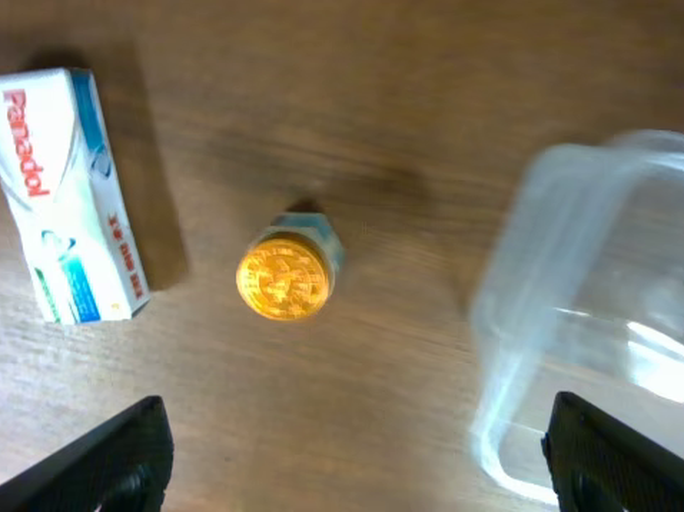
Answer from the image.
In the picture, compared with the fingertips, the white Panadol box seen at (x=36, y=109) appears higher.
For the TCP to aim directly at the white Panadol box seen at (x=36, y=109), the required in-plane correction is 0.15 metres to the left and 0.04 metres up.
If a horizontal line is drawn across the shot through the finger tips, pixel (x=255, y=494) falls below it.
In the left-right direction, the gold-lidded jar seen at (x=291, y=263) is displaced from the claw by 0.03 metres to the left.
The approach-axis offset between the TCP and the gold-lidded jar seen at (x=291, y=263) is 0.11 metres.
